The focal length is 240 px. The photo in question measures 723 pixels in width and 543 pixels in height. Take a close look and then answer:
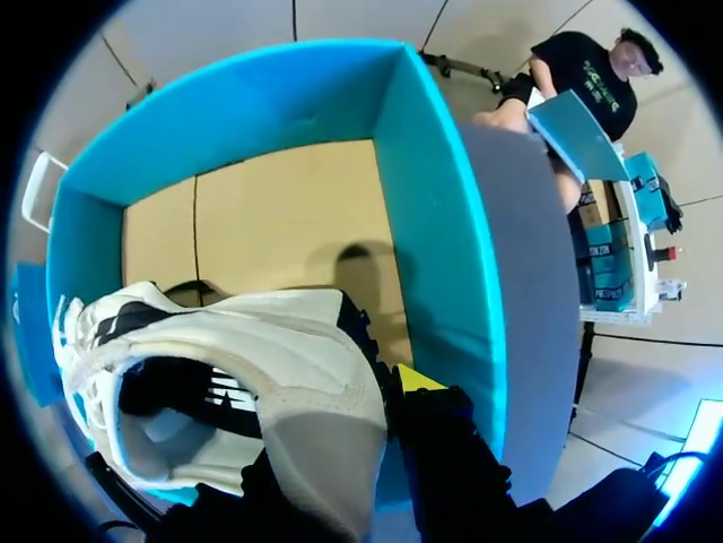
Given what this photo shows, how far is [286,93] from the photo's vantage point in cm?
13.6

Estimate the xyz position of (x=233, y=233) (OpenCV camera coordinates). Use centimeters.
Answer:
(-14.6, -4.5, 20.7)

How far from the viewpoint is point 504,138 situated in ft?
0.928

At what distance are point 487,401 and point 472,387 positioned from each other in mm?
17

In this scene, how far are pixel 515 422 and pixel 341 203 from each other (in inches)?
14.91

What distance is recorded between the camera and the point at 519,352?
264mm

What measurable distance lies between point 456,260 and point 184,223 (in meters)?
0.271

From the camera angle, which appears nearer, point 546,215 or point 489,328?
point 489,328

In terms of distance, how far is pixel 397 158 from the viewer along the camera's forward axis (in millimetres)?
181

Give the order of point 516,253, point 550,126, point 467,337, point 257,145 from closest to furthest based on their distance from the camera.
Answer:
point 467,337, point 257,145, point 516,253, point 550,126

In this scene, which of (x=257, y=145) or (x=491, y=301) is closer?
(x=491, y=301)

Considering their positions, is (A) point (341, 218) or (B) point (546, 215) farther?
(B) point (546, 215)

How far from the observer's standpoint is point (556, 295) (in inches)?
11.08

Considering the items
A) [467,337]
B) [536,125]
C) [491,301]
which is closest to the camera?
[491,301]

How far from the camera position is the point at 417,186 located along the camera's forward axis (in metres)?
0.157

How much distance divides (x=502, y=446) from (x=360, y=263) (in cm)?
19.6

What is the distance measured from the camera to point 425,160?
13.7cm

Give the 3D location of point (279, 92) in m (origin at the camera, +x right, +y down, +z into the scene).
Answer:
(-0.076, -0.145, 0.132)

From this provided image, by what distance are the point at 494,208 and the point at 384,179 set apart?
5.77 inches

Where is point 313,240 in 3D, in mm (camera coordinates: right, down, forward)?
(-61, -37, 222)

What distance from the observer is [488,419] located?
0.109m

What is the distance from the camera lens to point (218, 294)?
0.663 ft
